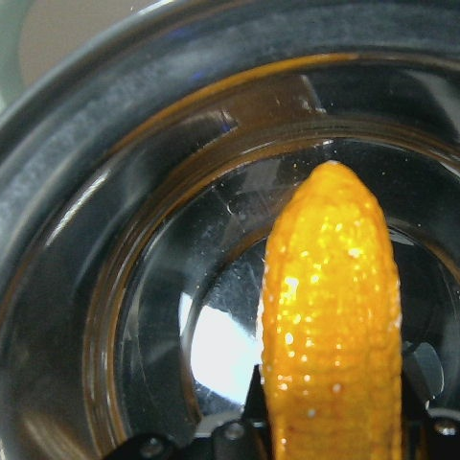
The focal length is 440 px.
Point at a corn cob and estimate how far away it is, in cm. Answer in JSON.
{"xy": [331, 315], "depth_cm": 12.6}
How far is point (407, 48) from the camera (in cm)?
12.2
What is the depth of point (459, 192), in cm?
17.8
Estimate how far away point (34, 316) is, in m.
0.12
